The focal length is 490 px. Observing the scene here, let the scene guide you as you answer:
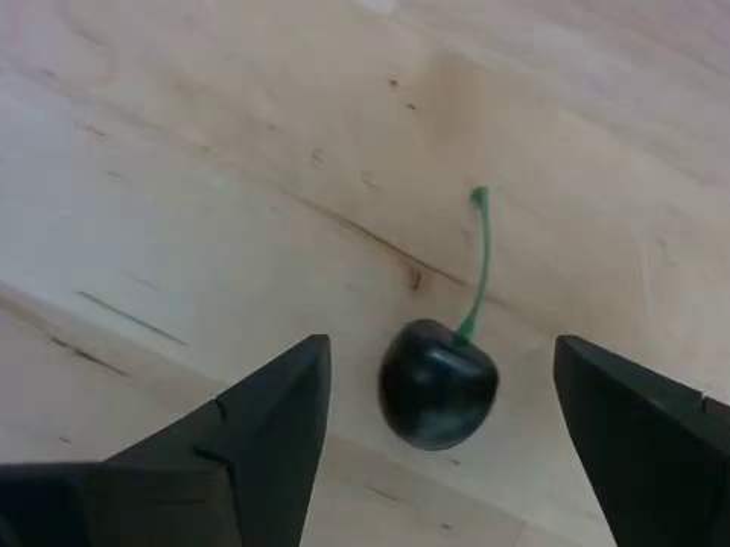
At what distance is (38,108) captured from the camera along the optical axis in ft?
0.371

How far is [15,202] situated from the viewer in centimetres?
11.5

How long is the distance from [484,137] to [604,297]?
4.5 centimetres

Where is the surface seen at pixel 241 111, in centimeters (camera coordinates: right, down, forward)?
(-2.7, -3.5, 11.0)

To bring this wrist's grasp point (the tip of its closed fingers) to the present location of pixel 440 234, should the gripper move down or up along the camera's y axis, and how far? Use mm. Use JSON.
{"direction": "up", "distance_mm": 27}

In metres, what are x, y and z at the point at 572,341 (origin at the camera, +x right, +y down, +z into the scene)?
(0.043, 0.014, 0.099)

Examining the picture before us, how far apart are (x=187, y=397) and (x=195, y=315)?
0.019 metres

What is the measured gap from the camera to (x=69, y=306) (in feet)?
0.382

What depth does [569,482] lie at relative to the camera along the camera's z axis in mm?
112

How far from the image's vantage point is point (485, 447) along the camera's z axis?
0.113 meters

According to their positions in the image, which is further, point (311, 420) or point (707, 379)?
point (707, 379)

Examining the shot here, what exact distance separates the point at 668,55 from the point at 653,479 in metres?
0.089

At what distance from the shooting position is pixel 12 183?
0.377 feet

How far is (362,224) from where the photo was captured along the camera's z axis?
111mm

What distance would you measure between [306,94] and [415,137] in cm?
2.6

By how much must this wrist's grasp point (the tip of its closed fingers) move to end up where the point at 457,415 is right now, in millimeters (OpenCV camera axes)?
(-2, 10, -12)

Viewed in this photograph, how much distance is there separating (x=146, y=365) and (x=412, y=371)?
2.44 inches

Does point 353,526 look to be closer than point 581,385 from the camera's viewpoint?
No

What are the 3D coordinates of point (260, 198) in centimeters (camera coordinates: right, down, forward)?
(-2.3, -1.7, 11.2)

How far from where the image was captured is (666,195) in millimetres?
105

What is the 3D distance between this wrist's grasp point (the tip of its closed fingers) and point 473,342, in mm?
6

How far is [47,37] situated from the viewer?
0.112 meters

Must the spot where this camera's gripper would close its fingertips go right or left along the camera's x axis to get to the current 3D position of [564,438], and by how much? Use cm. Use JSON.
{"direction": "right", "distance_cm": 2.6}

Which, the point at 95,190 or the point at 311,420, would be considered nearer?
the point at 311,420

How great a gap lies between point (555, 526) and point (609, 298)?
5.6 centimetres
